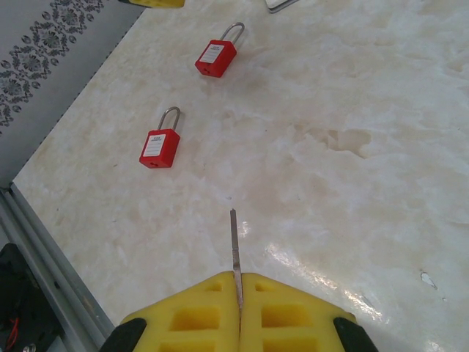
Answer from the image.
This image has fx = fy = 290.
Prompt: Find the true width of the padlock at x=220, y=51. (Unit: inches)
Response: Approximately 1.5 inches.

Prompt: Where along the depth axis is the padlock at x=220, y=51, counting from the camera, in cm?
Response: I'd say 37.6 centimeters.

